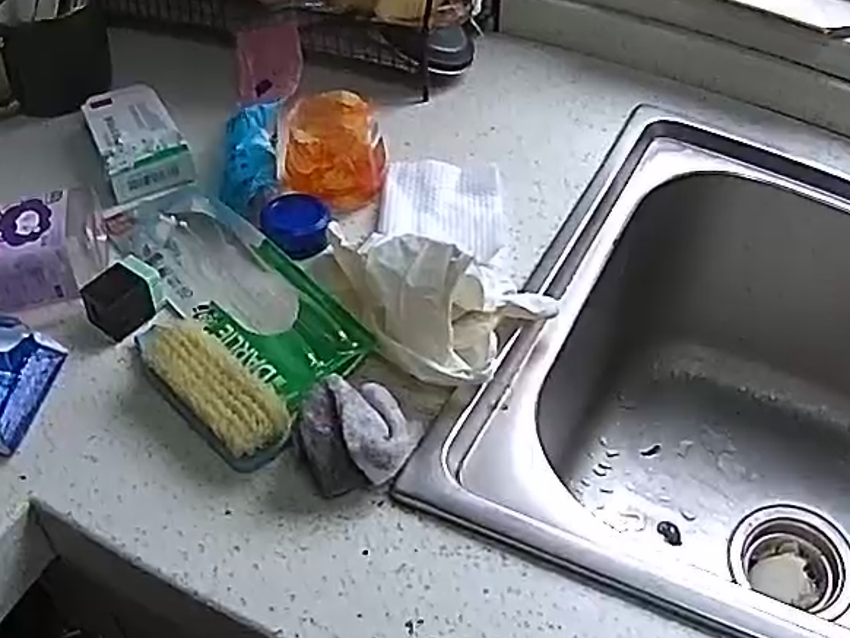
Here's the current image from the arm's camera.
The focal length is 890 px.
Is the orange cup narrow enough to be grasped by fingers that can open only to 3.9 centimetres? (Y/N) N.
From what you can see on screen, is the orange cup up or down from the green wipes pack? Up.
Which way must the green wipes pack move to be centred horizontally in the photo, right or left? Right.
